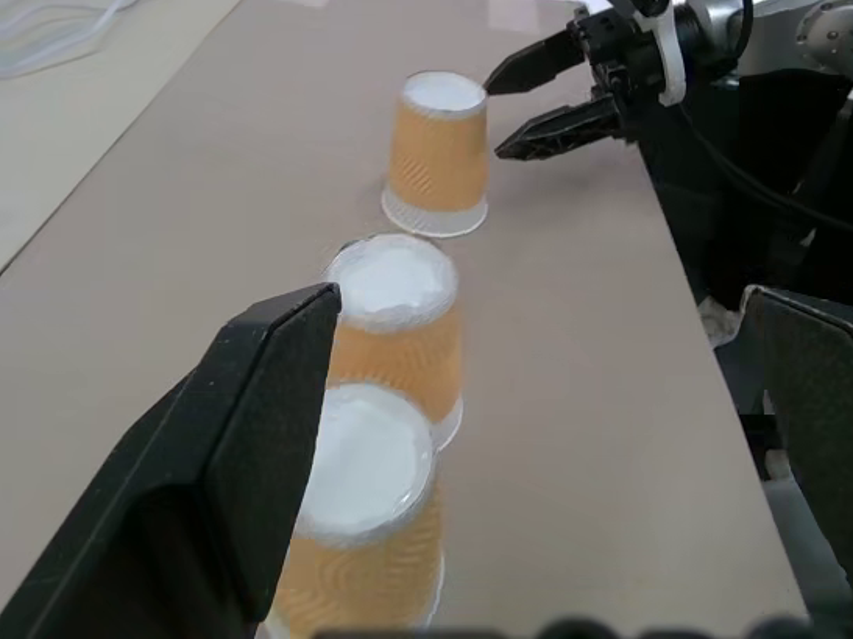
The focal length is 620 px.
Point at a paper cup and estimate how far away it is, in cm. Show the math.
Position in the image: (435, 187)
Edge pixels: (435, 72), (435, 236)
Apparent size = 236 - 72 = 164 px
Physical size ~ 9.7 cm
Depth = focal length * physical size / apparent size = 620 * 9.7 / 164 = 36.7 cm
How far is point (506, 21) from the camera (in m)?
0.669
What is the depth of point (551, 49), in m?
0.411
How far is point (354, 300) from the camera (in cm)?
22.1
